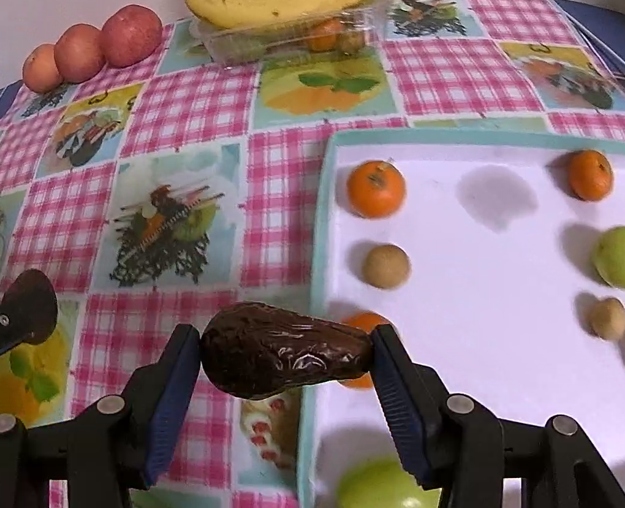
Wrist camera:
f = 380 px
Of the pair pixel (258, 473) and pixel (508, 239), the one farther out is pixel (508, 239).
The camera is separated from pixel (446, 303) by two hundred five millimetres.
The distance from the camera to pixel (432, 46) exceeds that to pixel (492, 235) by ninety-four millimetres.
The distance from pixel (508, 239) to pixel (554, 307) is fifty-two millimetres.
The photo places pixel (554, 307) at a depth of one hundred ninety-two millimetres.
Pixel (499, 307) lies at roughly one hundred ninety-nine millimetres from the camera.
